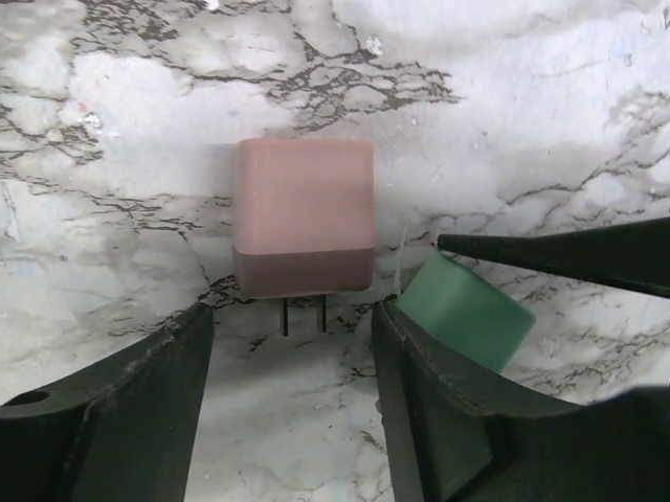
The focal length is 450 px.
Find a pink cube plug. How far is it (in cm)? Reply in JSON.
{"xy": [303, 214], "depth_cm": 12.6}
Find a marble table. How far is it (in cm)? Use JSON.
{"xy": [26, 209], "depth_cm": 13.2}
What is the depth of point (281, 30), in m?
0.142
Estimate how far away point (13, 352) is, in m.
0.138
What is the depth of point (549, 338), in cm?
20.0
